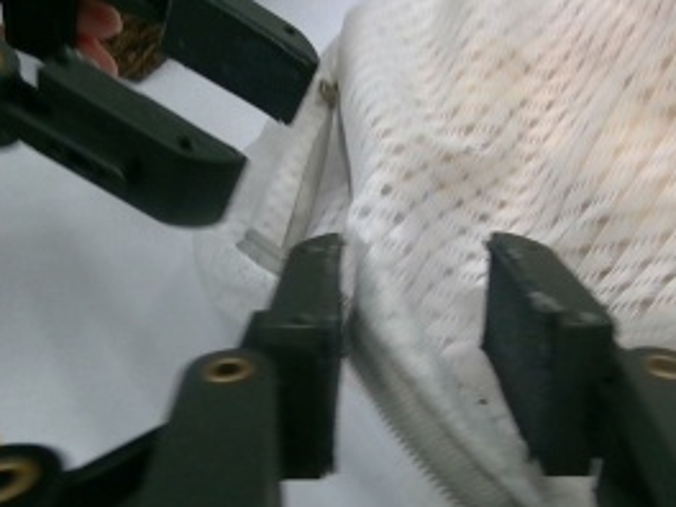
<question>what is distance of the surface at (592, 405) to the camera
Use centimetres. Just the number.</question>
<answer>6.9</answer>
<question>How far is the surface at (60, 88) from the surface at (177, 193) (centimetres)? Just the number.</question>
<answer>2.9</answer>
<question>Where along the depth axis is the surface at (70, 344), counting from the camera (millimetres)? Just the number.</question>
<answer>244</answer>
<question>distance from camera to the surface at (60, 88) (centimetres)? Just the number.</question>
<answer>11.3</answer>
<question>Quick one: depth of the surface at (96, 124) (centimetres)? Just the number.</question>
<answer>11.4</answer>
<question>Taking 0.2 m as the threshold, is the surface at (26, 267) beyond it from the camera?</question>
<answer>Yes</answer>
